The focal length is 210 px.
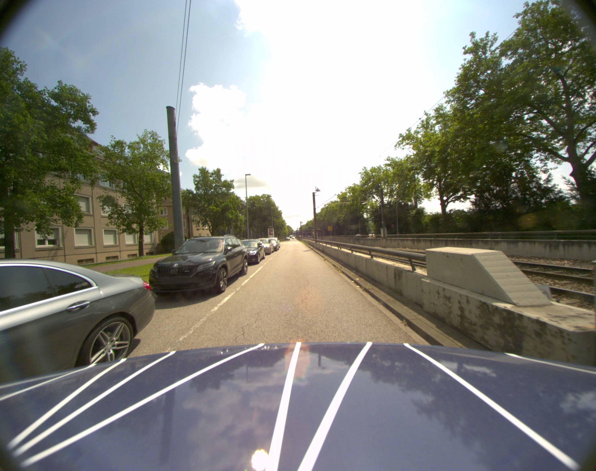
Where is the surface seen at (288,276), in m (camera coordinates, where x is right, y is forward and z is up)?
(-0.42, 8.54, -1.59)

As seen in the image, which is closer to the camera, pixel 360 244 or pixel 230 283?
pixel 230 283

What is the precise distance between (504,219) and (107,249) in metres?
44.3

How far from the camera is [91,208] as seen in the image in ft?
77.8

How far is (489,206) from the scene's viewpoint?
22.1m

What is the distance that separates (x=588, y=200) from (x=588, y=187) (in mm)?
928

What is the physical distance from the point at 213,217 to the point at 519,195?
44.9m

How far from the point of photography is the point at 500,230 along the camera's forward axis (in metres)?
21.6

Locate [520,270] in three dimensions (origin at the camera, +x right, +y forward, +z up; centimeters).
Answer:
(901, 853, -133)

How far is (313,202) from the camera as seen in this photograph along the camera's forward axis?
25.5 m

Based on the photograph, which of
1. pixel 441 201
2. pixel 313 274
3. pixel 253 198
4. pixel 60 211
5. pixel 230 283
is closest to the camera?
pixel 230 283

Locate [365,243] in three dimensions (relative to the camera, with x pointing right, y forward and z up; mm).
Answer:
(10156, 32229, -893)

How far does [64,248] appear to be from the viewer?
2070 centimetres

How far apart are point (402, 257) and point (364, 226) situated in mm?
53164

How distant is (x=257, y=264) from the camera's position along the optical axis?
1210cm

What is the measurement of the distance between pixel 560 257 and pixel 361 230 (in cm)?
6300

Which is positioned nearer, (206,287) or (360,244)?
(206,287)

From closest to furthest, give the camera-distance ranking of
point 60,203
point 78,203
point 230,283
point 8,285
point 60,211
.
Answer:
point 8,285, point 230,283, point 60,203, point 78,203, point 60,211

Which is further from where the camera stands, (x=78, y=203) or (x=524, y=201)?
(x=524, y=201)

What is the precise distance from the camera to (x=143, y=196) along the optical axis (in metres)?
23.6

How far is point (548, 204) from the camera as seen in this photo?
18.9m

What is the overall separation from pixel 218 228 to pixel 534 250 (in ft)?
130

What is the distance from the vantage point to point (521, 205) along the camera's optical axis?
19467 millimetres
